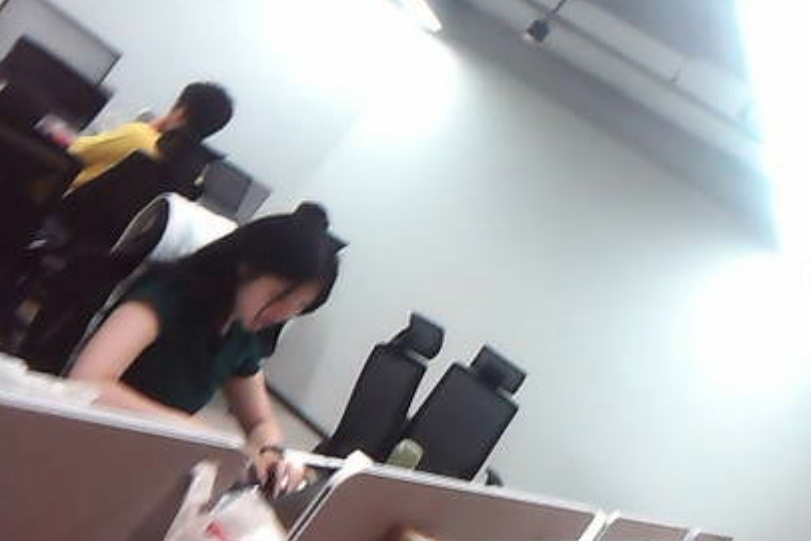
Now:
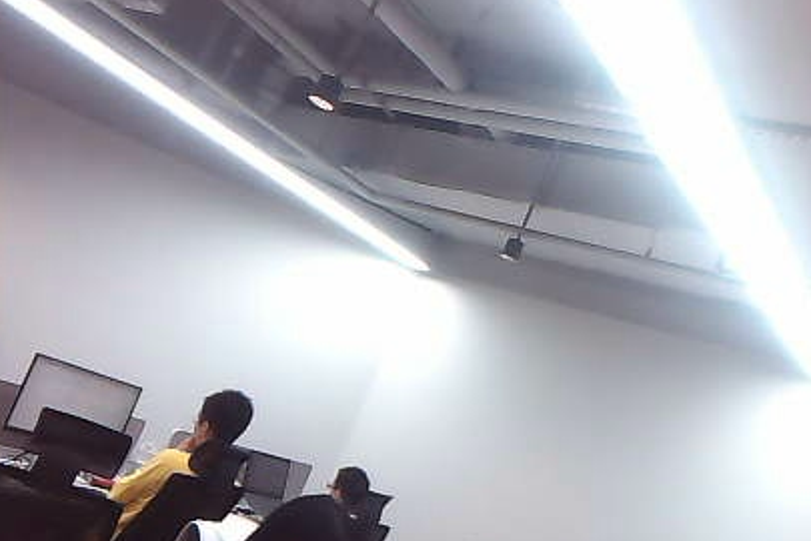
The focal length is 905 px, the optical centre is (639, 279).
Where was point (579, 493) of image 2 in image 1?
[532, 297]
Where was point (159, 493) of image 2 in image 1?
[117, 166]
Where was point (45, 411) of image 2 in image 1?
[19, 42]
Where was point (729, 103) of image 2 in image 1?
out of view
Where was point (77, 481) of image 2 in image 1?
[38, 125]
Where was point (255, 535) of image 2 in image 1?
[233, 234]
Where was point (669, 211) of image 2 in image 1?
[708, 42]
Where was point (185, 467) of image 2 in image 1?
[151, 147]
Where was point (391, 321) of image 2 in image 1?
[387, 71]
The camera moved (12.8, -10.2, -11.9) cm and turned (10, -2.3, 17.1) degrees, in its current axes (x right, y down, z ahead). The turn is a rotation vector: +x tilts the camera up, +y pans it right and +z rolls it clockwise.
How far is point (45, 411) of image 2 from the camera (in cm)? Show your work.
In image 1: (19, 42)
Lens distortion: small
Corrected for the turn = (19, 42) rotated by (-10, 2.3, -17.1) degrees = (60, 385)
Parallax in y = 385 - 411 = -26 px
Pixels from centre = 385 - 279 = 106 px
Depth = (focal length × move down - pixels from centre × move ahead) / parallax = (905 × (-10.2) - 106 × (-11.9)) / (-26) = (-9231 - (-1261.4)) / (-26) = -7969.6 / (-26) = 306.5 cm
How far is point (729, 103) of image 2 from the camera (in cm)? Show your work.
In image 1: out of view, so can't triangulate
Estimated depth ≈ 288.8 cm
